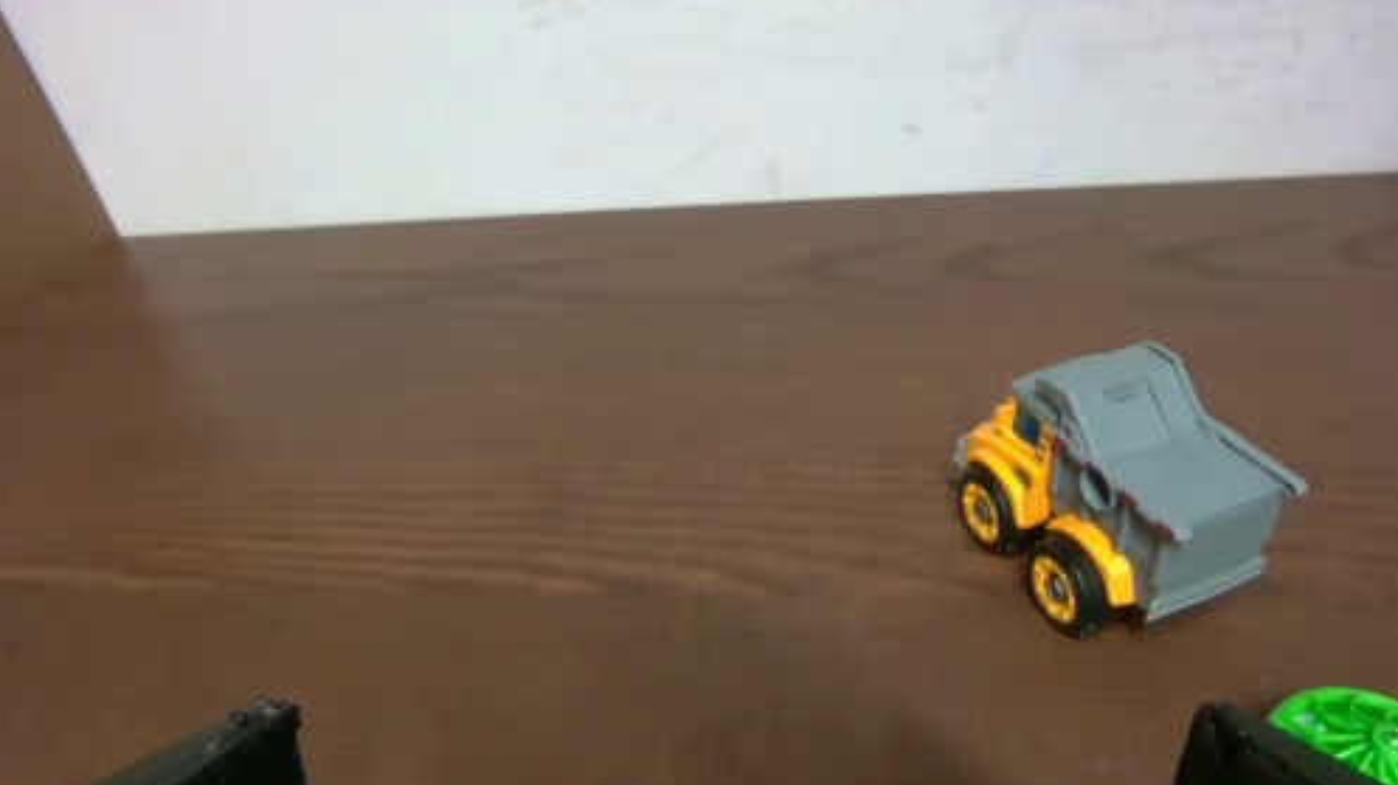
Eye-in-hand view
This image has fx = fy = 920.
Operator: Compared with the green disc, is the truck down or up in the picture?
Robot: up
Operator: I'm curious, is the truck narrower than 6.7cm?
Robot: Nope
Operator: Determine if the green disc sits right or left of the truck in the picture.
Robot: right
